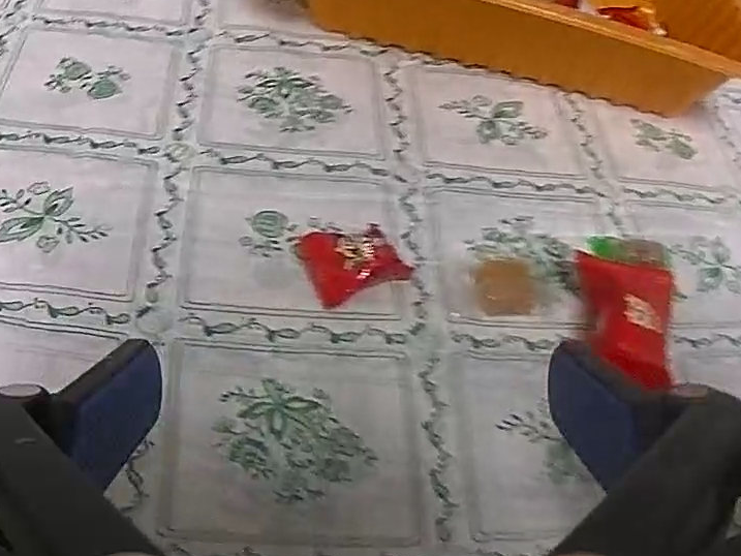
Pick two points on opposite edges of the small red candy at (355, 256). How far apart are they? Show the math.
Physical size ≈ 3.4 cm
Endpoints: (308, 275), (390, 243)
Apparent size = sqrt((390 - 308)^2 + (275 - 243)^2) = 88 px
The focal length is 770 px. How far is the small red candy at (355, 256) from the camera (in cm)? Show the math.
Depth = focal length * physical size / apparent size = 770 * 3.4 / 88 = 29.8 cm
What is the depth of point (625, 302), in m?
0.282
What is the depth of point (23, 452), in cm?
7.9
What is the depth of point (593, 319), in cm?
30.5
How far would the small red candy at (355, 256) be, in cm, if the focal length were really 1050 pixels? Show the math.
Depth = focal length * physical size / apparent size = 1050 * 3.4 / 88 = 40.6 cm
